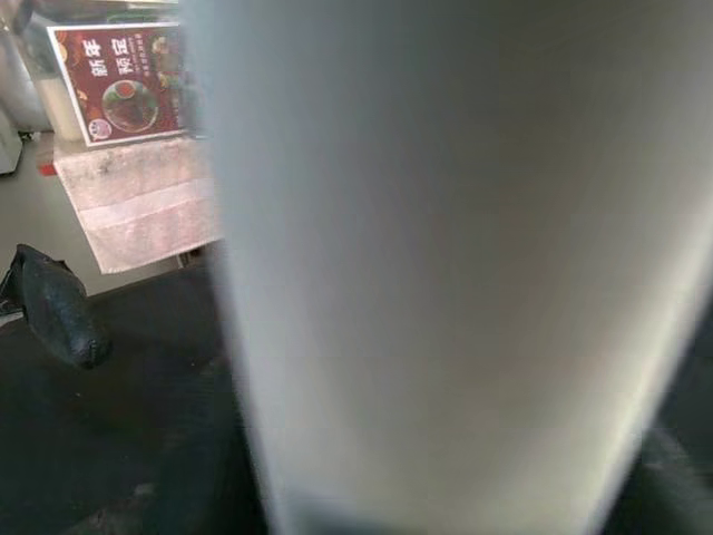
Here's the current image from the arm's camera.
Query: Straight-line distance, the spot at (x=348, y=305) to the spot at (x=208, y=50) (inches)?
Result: 1 inch.
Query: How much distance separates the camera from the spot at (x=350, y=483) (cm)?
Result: 6 centimeters.
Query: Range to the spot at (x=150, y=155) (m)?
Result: 0.69 meters.
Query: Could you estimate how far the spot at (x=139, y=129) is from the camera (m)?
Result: 0.68 meters.
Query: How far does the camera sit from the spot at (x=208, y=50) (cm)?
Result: 4 centimeters.
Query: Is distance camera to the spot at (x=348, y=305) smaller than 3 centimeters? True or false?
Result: False.
